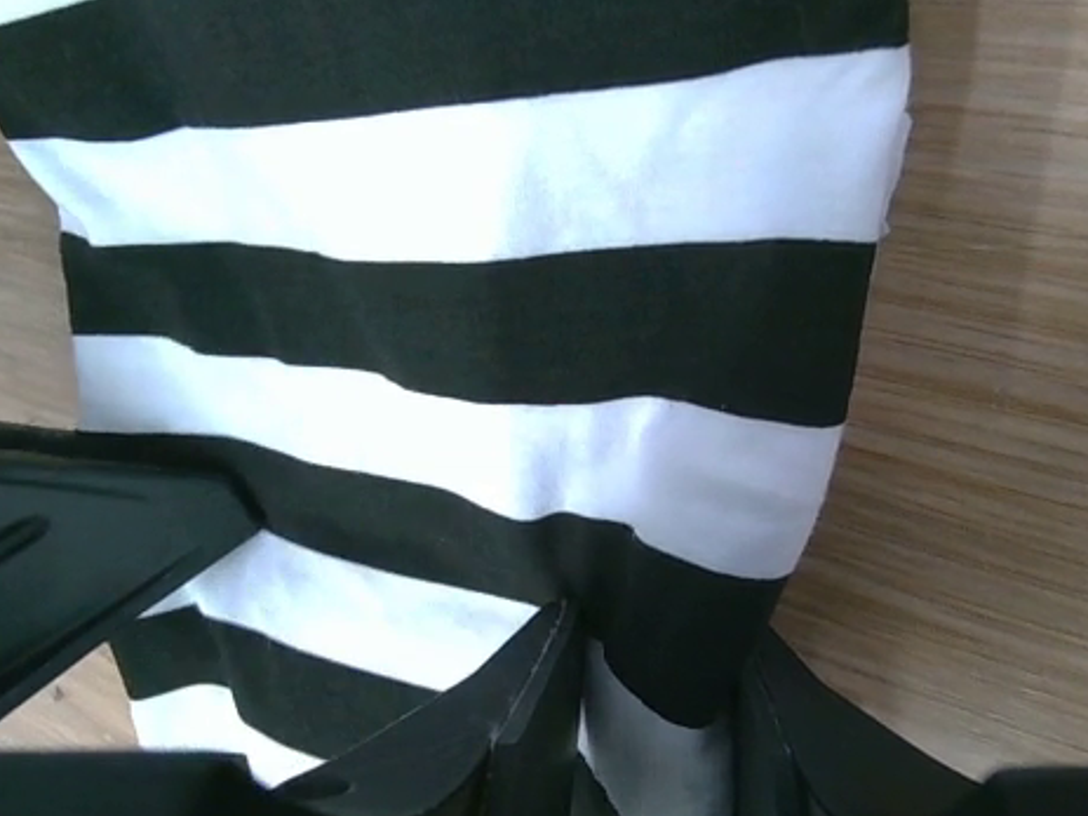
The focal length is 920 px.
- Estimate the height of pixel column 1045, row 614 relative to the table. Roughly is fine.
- 0.00 meters.
